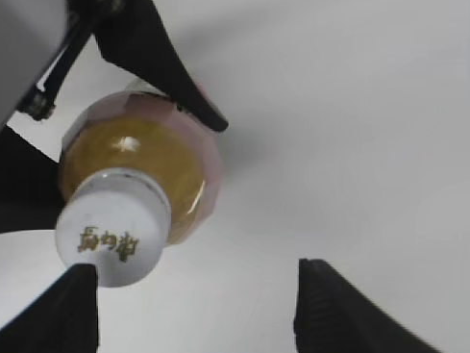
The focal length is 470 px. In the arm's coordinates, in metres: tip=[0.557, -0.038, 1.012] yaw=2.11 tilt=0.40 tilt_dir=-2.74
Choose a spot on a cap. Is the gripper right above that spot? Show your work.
Cap: pixel (110, 243)
Where the gripper would land: (177, 222)
Offset right in the picture ≈ -0.023 m
Offset up in the picture ≈ 0.012 m, ignoring height (the point only appears below the landing spot because of the viewpoint)
Picture right, in the arm's axes = (cos(yaw), sin(yaw)) = (cos(2.11), sin(2.11)) = (-0.513, 0.858)
Picture up, in the arm's axes = (-sin(yaw), cos(yaw)) = (-0.858, -0.513)
Move = offset right × picture right + offset up × picture up = -0.023 × (-0.513, 0.858) + 0.012 × (-0.858, -0.513) = (0.002, -0.026) m
Goal = tip + move = (0.557, -0.038) + (0.002, -0.026) = (0.559, -0.064) m
Length of the move = √(0.002² + (-0.026)²) = 0.026 m
Lined up (within 0.02 m)? 0.026 ≥ 0.02, so no
